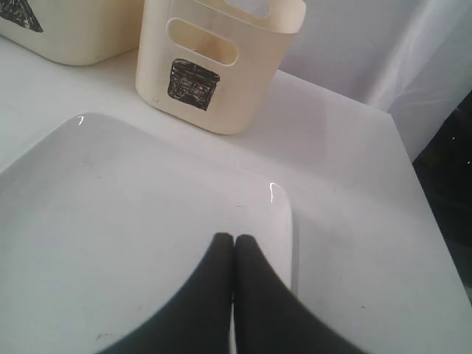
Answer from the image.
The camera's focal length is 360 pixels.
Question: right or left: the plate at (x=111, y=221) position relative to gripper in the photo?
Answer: Left

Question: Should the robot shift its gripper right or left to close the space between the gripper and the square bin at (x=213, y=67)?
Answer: Left

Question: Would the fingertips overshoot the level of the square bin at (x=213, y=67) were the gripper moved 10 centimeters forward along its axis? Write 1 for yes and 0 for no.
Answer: 0

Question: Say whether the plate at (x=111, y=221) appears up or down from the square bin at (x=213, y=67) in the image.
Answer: Down

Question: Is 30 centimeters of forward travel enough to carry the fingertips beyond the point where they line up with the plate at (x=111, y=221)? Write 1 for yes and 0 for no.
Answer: 1

